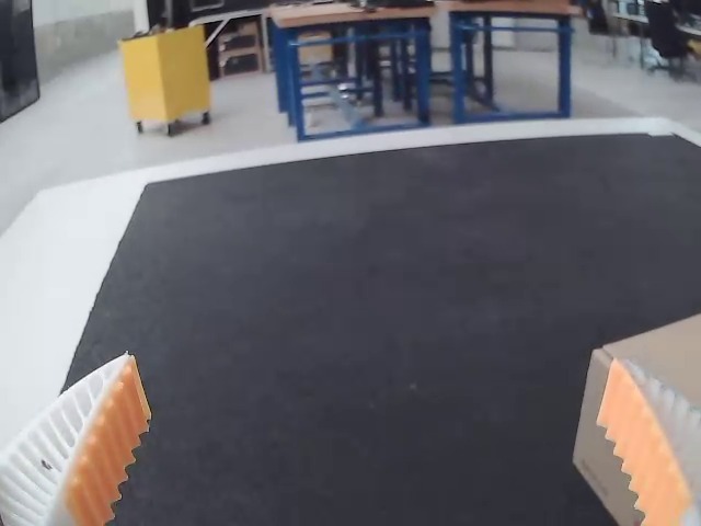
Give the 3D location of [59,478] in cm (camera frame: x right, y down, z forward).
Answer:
(-5.5, 3.5, 8.5)

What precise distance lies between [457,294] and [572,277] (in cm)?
12.0

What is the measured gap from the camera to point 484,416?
400mm

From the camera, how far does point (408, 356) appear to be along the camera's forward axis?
0.470 meters

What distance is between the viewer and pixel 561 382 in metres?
0.425

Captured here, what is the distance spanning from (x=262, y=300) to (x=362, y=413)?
19.2 cm

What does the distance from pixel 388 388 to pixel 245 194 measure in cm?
49.4

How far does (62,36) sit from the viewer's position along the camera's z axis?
7170 mm

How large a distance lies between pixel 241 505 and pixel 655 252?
19.84 inches

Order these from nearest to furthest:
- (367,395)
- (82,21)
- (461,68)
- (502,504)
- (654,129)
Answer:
(502,504)
(367,395)
(654,129)
(461,68)
(82,21)

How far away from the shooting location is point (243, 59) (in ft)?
25.300

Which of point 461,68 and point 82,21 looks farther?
point 82,21

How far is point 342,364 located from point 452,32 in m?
3.181

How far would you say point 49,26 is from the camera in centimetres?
694.6

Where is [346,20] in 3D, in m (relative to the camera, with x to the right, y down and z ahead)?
(-0.169, -1.376, 3.022)

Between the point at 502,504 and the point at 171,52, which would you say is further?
the point at 171,52

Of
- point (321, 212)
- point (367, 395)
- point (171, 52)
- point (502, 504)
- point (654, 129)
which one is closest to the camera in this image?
point (502, 504)

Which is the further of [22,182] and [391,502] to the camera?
[22,182]

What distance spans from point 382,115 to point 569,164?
4.052 m

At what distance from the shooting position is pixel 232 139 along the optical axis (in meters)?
4.592

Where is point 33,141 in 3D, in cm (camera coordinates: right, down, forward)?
(-389.7, -149.6, 561.8)

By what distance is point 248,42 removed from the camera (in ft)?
25.061

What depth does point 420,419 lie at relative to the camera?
1.320 ft
